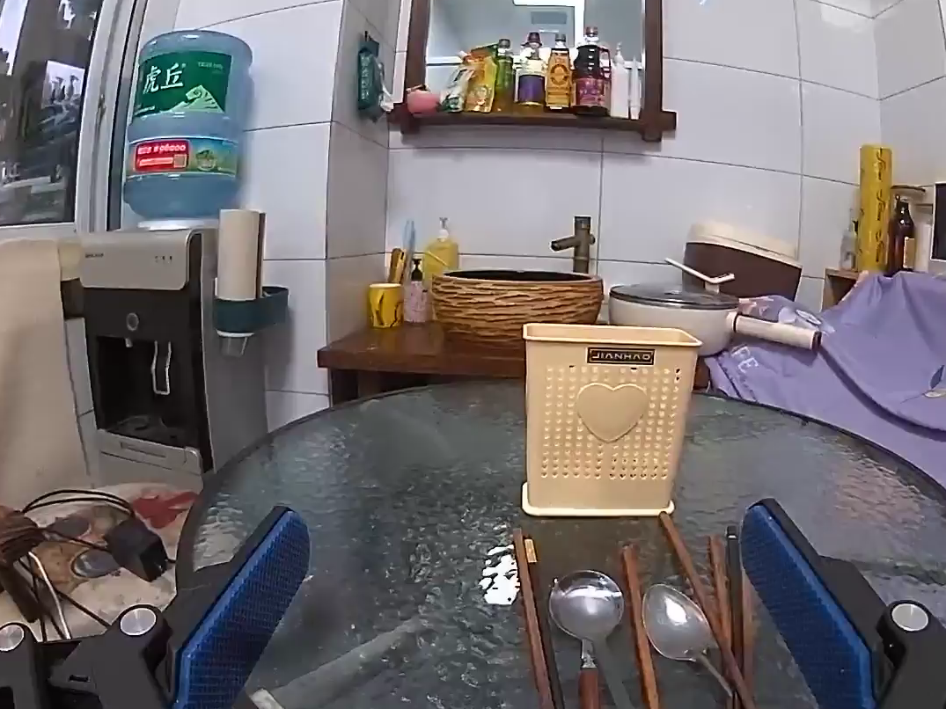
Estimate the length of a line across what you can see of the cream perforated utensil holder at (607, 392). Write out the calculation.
Real size ~ 13.0 cm
Edges: (527, 419), (684, 422)
Size in the image = sqrt((684 - 527)**2 + (422 - 419)**2) = 157 px
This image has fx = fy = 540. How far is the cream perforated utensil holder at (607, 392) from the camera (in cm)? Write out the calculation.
Depth = focal length * real size / size in the image = 540 * 13.0 / 157 = 44.7 cm
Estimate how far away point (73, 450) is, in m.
0.821
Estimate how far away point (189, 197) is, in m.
0.877
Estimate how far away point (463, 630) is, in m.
0.300
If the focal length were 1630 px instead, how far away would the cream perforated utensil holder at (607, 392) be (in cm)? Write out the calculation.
Depth = focal length * real size / size in the image = 1630 * 13.0 / 157 = 135.0 cm
